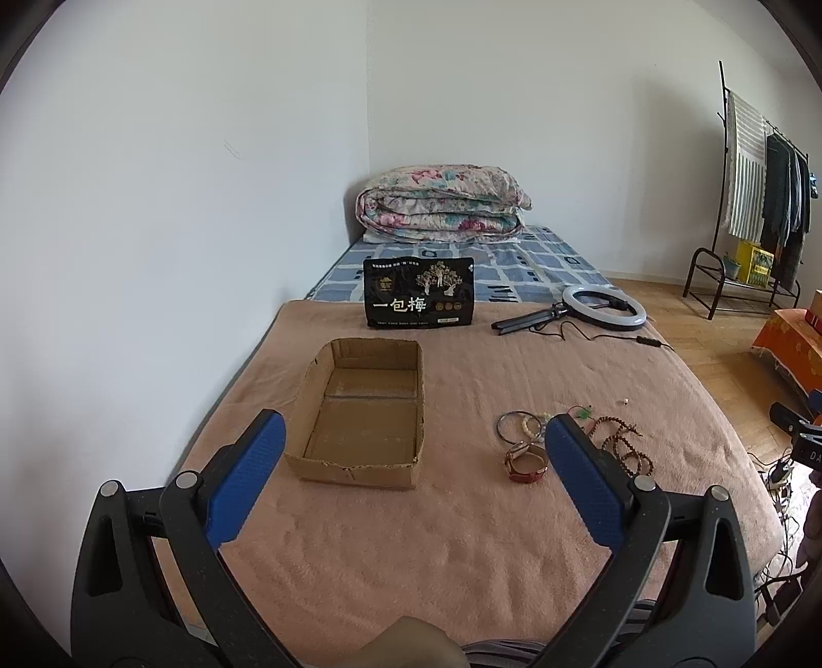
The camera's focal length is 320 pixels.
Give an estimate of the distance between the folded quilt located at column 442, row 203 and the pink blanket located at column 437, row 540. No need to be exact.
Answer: 119 cm
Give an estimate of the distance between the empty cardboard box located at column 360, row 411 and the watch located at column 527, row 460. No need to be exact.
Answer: 26 cm
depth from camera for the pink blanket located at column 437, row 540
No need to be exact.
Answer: 29 cm
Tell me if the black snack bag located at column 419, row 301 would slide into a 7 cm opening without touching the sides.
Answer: Nope
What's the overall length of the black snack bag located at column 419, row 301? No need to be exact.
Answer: 23 cm
